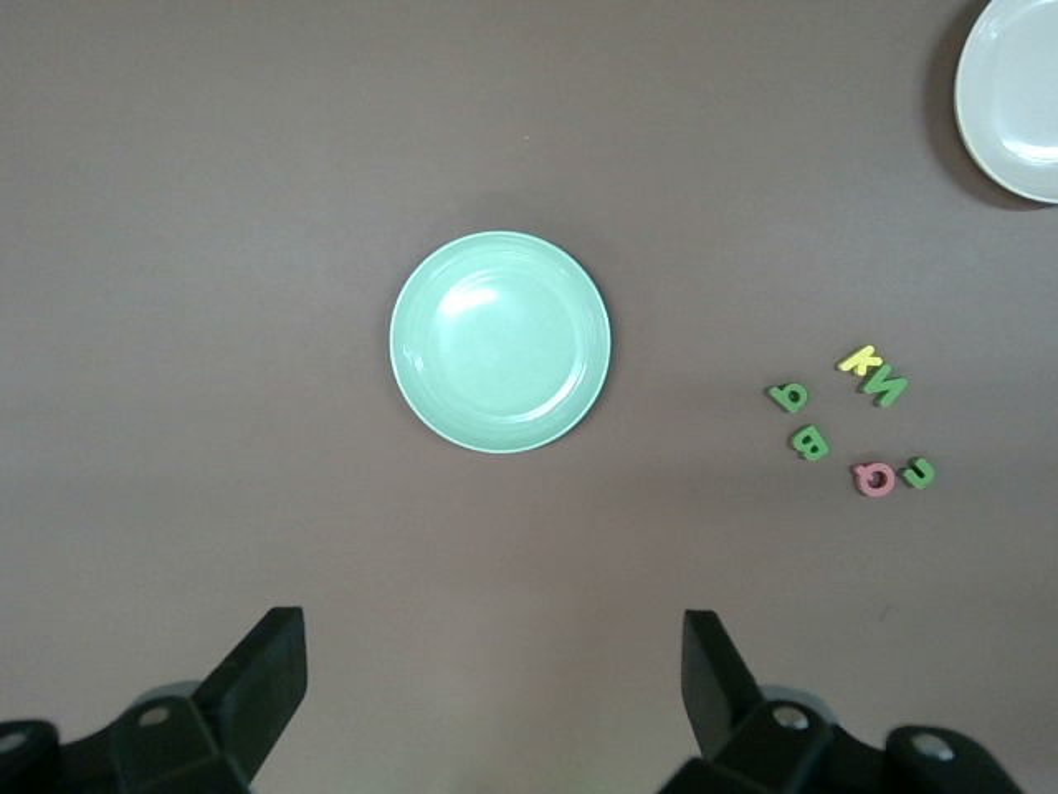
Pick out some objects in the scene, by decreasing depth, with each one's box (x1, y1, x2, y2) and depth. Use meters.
- pink letter: [851, 463, 896, 498], 0.606 m
- green letter: [790, 425, 828, 462], 0.603 m
- green letter: [767, 382, 808, 414], 0.600 m
- green letter: [899, 457, 936, 490], 0.600 m
- mint green plate: [390, 232, 610, 453], 0.599 m
- green letter: [860, 364, 908, 407], 0.589 m
- white plate: [956, 0, 1058, 203], 0.541 m

